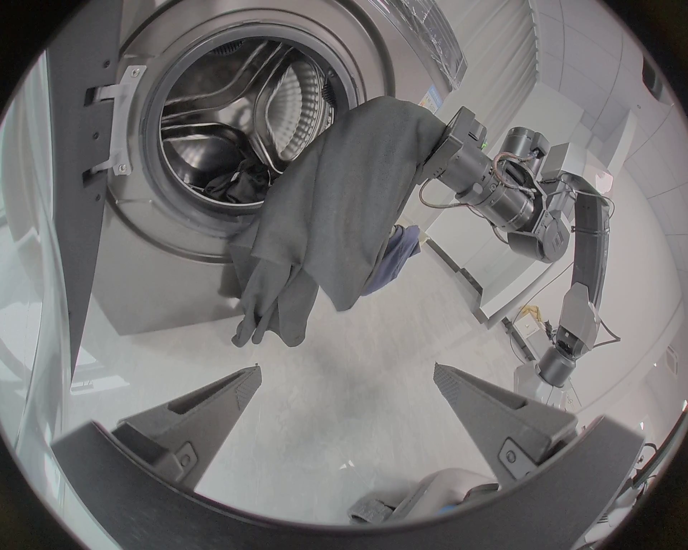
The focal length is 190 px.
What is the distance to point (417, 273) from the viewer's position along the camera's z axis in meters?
1.421

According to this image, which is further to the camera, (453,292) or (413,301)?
(453,292)

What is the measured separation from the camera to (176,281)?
0.911ft

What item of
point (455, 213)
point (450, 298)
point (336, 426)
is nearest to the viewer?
point (336, 426)

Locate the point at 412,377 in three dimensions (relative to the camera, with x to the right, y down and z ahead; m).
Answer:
(0.262, 0.388, 0.616)

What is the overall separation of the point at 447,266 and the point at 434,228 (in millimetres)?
511

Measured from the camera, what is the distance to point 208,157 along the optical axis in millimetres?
382

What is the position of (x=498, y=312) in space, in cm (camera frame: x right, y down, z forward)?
(138.5, 33.7, 133.9)

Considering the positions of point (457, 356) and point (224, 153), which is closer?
point (224, 153)

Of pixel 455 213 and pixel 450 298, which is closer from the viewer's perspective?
pixel 450 298

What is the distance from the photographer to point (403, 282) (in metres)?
1.157

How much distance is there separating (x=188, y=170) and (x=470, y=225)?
2.499 m

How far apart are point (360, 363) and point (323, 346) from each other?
0.446 ft

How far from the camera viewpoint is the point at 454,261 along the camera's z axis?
2.170 m

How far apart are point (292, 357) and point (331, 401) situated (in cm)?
15.2

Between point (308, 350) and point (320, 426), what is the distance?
202mm

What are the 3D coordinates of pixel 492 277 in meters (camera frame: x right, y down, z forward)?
(1.871, 0.042, 1.949)

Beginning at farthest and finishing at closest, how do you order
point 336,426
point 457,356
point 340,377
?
point 457,356
point 340,377
point 336,426

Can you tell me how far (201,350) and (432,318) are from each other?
1115 mm

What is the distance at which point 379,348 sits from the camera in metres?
0.645

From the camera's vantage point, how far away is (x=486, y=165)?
0.140 m

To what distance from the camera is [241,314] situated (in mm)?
470

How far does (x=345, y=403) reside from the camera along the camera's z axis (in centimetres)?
42.9
